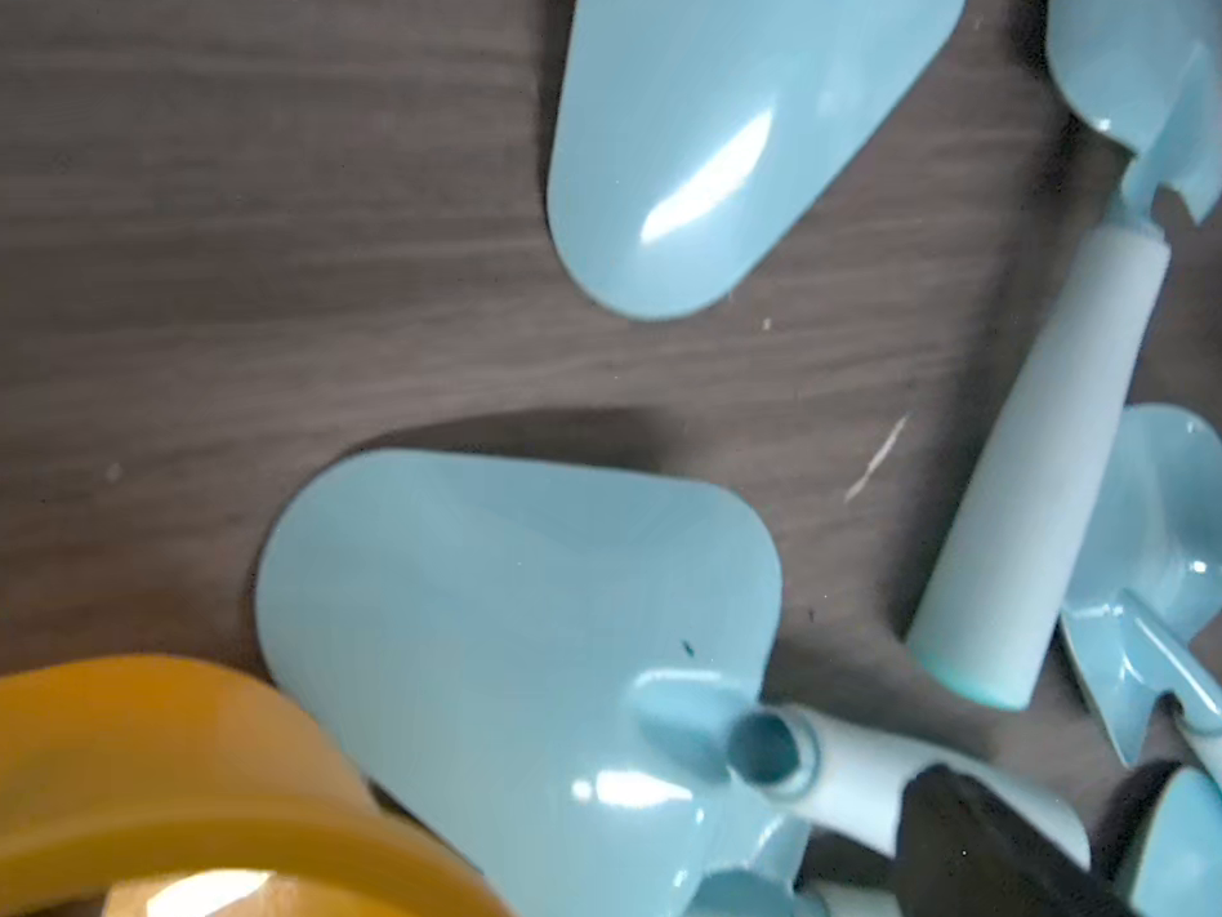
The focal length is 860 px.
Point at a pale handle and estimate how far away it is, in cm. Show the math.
Pixel: (982, 624)
Opposite edges: (959, 692), (1127, 222)
Size in pixels = √((1127 − 959)² + (692 − 222)²) = 499 px
Real size ≈ 10.2 cm
Distance from the camera = focal length × real size ÷ size in pixels = 860 × 10.2 ÷ 499 = 17.6 cm
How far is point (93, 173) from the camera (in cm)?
12.3
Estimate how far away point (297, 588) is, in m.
0.13
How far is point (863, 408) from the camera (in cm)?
18.9
